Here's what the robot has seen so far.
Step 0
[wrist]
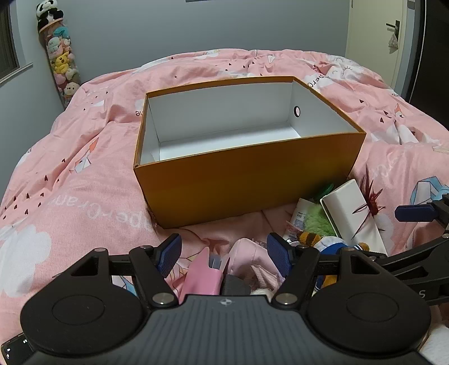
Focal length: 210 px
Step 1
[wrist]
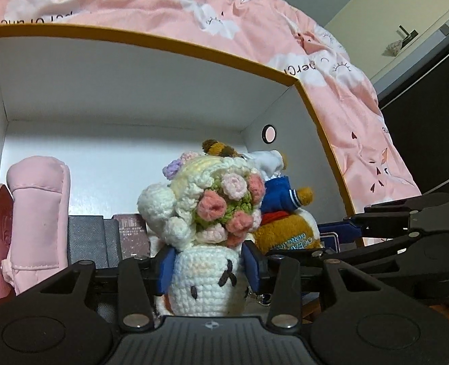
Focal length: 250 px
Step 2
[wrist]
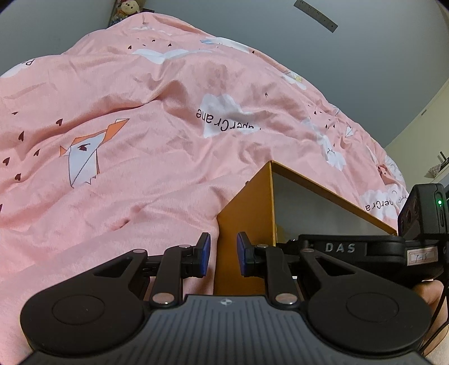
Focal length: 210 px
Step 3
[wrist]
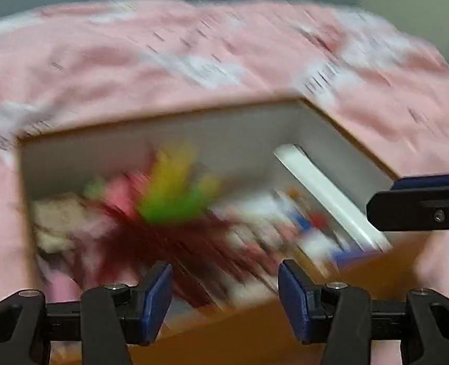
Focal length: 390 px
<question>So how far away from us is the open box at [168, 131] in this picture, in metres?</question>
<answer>It's roughly 0.373 metres from the lens.</answer>
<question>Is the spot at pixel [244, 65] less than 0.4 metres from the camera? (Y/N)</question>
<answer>N</answer>
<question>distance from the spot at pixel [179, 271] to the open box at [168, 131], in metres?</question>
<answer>Just about 0.155 metres.</answer>
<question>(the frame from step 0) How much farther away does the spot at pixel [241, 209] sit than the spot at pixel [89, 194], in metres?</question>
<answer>About 0.058 metres.</answer>
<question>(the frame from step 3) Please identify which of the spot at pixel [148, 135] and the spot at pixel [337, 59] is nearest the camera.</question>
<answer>The nearer one is the spot at pixel [148, 135].</answer>
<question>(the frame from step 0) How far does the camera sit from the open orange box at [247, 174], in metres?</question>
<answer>The open orange box at [247, 174] sits about 0.239 metres away.</answer>
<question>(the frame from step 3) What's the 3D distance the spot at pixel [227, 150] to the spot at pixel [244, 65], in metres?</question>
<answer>That's roughly 0.446 metres.</answer>
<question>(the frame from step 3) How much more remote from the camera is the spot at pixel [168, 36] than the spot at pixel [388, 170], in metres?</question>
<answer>The gap is 0.490 metres.</answer>
